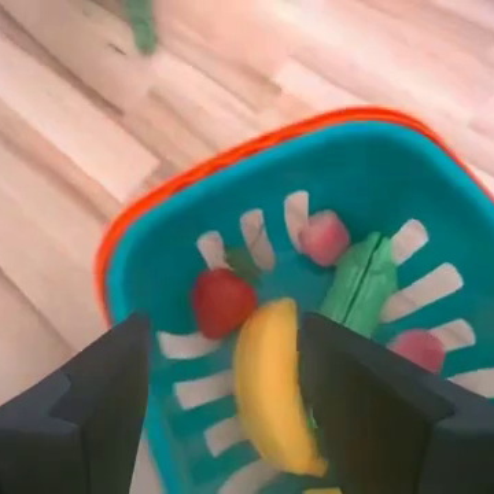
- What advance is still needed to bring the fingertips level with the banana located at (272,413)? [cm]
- Approx. 8.7 centimetres
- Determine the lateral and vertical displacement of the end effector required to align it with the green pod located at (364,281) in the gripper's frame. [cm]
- Right by 8.5 centimetres; down by 4.5 centimetres
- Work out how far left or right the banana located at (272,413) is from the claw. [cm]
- Right by 3.2 centimetres
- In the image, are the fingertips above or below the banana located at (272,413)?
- Above
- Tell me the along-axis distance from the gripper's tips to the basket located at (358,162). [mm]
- Approx. 118 millimetres
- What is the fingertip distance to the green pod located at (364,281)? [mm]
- Approx. 157 millimetres
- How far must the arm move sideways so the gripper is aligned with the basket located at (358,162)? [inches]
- Right by 2.8 inches
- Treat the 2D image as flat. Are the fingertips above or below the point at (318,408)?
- Above
